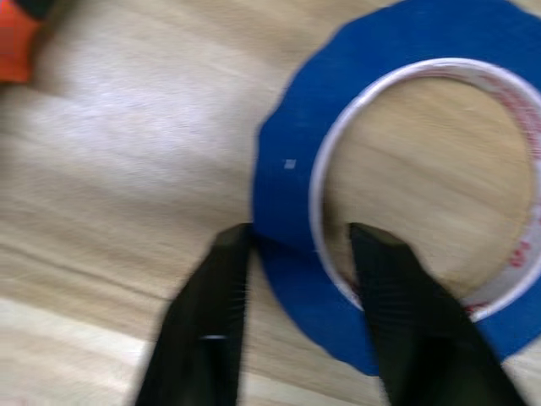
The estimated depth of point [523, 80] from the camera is ninety-nine millimetres.
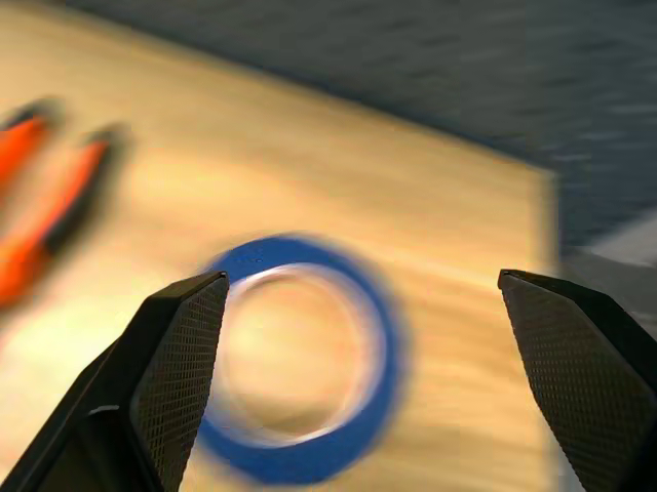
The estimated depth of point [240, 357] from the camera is one hundred ninety-three millimetres.
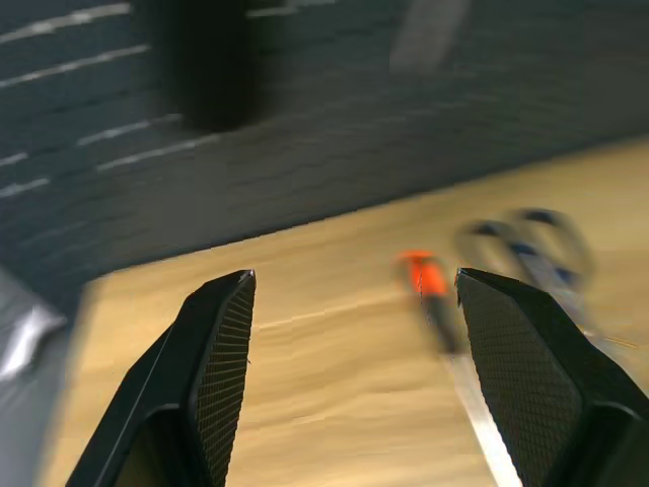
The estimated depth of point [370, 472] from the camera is two hundred twenty-eight millimetres.
